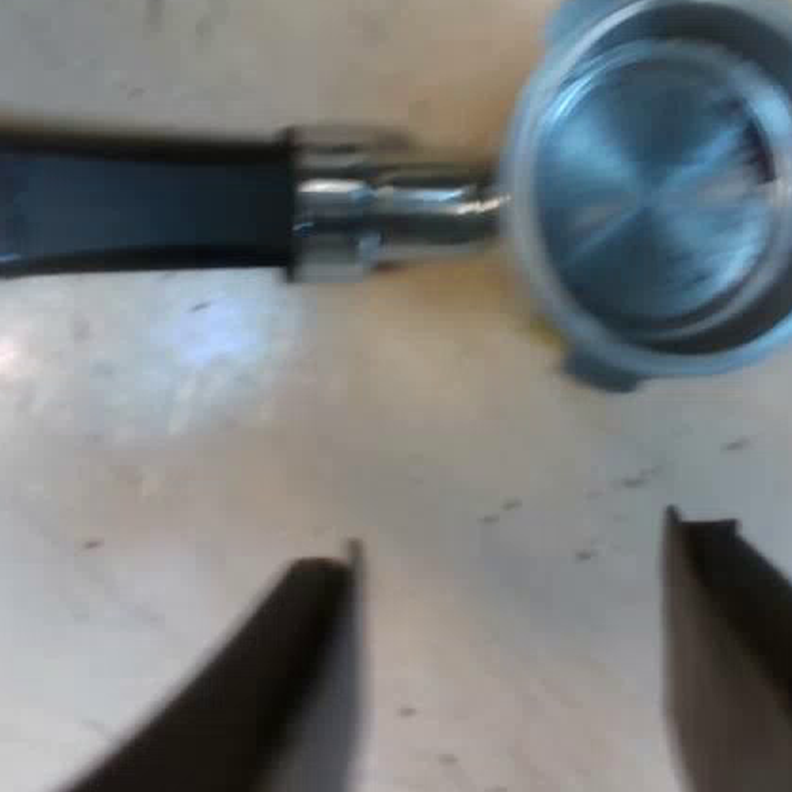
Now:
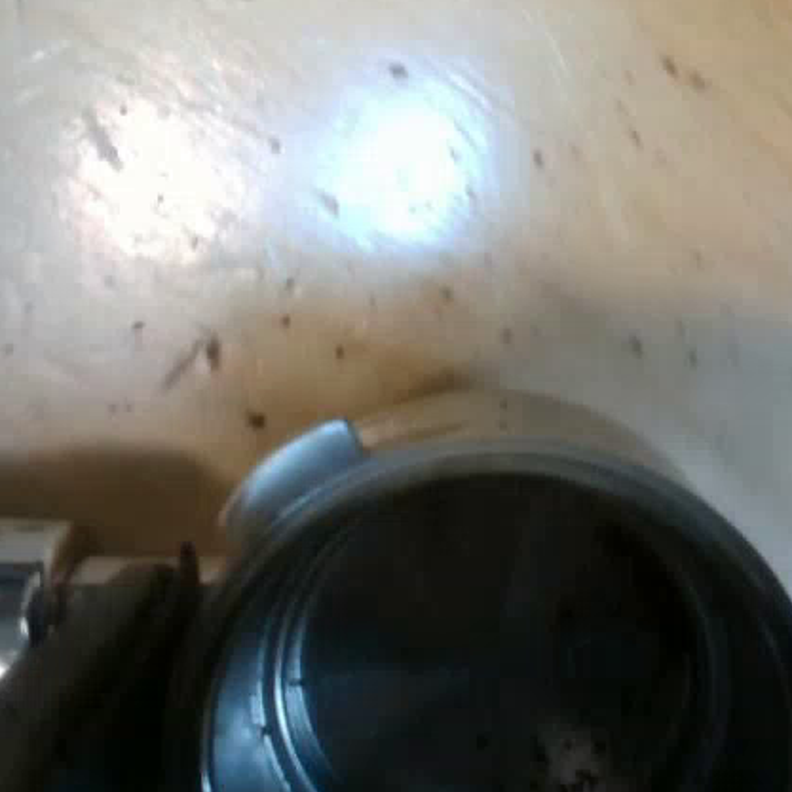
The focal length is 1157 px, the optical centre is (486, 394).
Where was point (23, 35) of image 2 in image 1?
out of view
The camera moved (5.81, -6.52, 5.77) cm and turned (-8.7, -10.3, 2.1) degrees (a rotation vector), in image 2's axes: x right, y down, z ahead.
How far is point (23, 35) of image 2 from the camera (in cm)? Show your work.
In image 1: out of view, so can't triangulate
Depth ~ 13.0 cm
